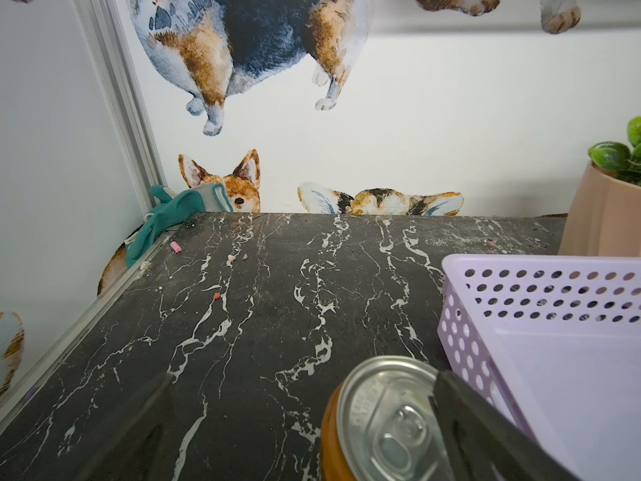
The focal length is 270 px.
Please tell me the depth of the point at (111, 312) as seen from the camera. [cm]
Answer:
28.8 centimeters
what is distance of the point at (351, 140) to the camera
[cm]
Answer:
44.2 centimeters
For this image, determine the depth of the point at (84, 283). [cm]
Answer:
35.1 centimeters
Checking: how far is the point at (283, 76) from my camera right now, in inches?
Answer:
15.5 inches
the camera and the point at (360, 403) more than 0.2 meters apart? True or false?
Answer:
False
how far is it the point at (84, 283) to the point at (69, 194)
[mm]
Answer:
113 millimeters
